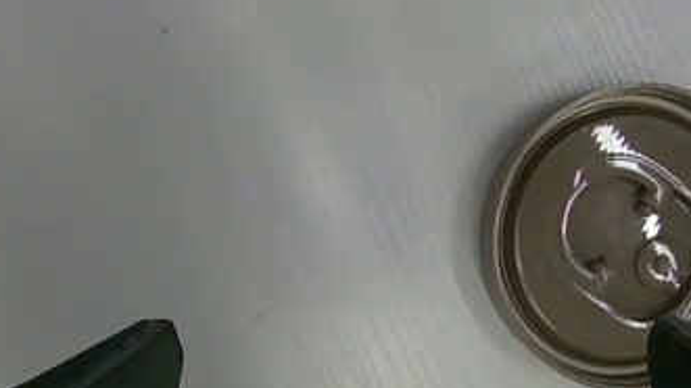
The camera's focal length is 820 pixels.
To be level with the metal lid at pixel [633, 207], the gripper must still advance 13 cm.
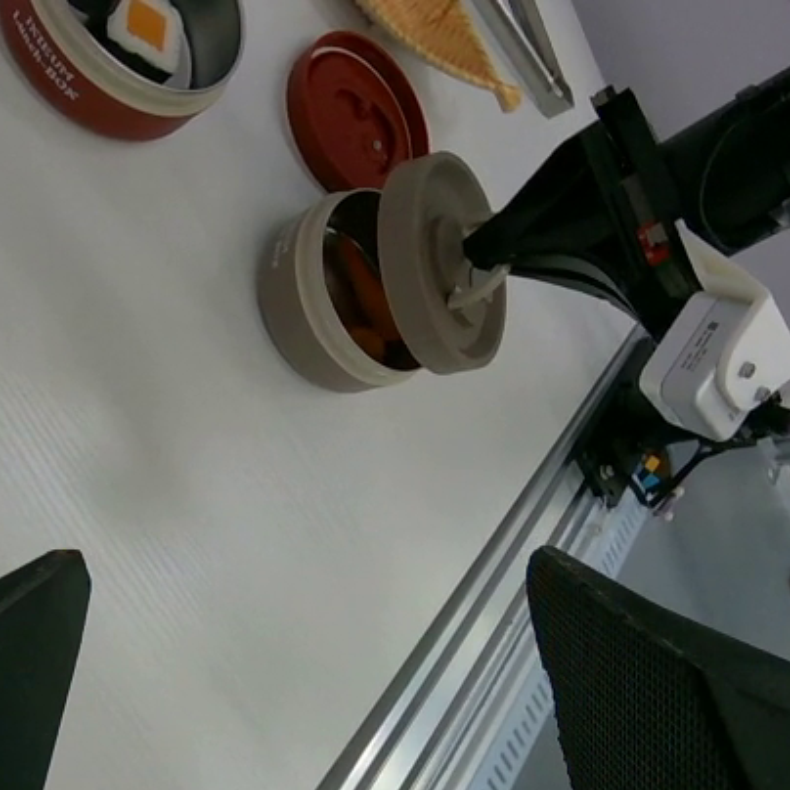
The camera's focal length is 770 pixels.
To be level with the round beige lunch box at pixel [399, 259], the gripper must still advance 24 cm.
